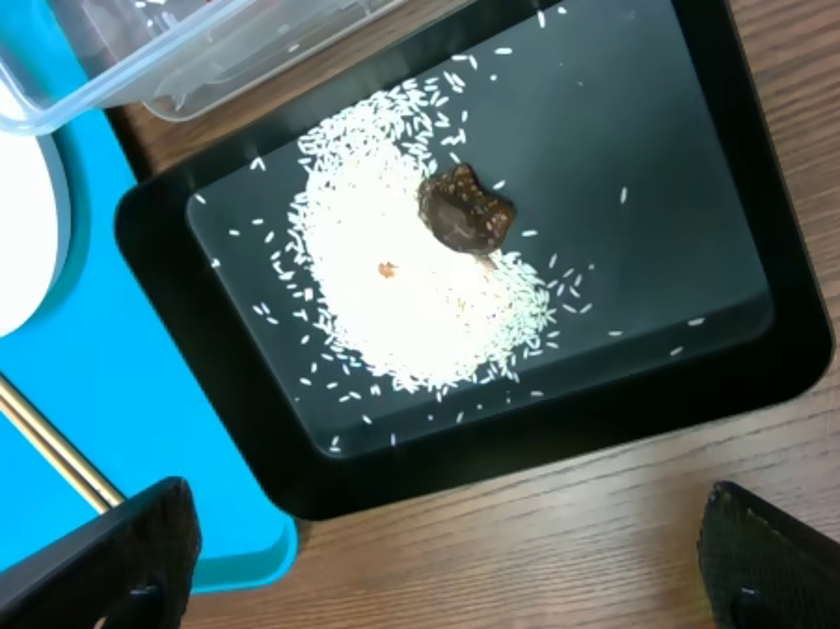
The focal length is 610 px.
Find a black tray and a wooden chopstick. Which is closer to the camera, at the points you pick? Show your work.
Black tray: at (626, 114), depth ≈ 25.0 cm
Wooden chopstick: at (34, 427), depth ≈ 38.0 cm
Comparison: 25.0 < 38.0
Answer: black tray
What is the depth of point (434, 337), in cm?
30.3
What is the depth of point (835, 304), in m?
0.259
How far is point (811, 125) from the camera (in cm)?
23.8
